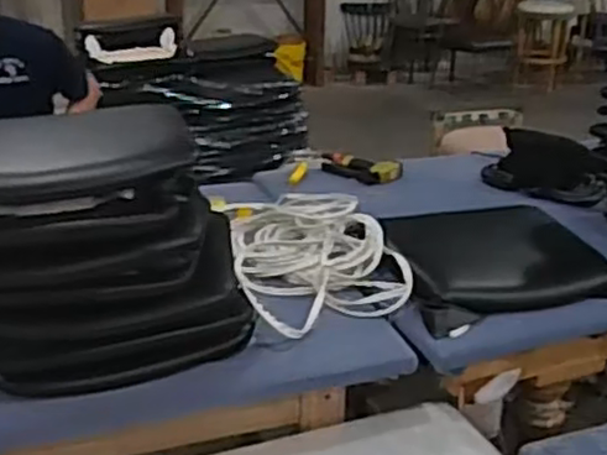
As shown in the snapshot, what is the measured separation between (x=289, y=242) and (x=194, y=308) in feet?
1.651

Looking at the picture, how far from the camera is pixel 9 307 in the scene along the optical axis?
4.165ft

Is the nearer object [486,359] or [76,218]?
[76,218]

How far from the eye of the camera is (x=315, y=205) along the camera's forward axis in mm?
1986

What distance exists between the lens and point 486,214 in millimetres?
2020

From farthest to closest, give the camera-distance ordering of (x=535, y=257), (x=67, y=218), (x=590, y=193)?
(x=590, y=193) → (x=535, y=257) → (x=67, y=218)

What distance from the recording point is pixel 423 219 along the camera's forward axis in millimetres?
1923

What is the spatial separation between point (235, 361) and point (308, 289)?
0.852 ft

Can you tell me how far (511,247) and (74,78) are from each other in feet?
4.160

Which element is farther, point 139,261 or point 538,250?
point 538,250

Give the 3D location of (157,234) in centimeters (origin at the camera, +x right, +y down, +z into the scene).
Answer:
(-22.3, 1.0, 126.6)

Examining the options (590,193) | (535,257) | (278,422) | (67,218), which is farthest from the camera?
(590,193)

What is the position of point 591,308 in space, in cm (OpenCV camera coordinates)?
(56.8, 16.0, 160.8)

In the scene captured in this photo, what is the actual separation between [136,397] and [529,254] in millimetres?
890

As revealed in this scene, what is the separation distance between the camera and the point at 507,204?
6.889 ft

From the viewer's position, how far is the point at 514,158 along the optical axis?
2.405 metres

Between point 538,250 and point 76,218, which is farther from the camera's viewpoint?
point 538,250

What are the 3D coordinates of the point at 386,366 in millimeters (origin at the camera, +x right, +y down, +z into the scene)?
(146, 246, 1451)

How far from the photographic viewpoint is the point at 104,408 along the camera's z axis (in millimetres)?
1396

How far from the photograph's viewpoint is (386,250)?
168.8 cm

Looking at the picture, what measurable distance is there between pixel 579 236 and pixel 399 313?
1.848ft

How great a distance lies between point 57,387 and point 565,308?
0.947 m

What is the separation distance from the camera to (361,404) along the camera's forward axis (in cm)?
238.2
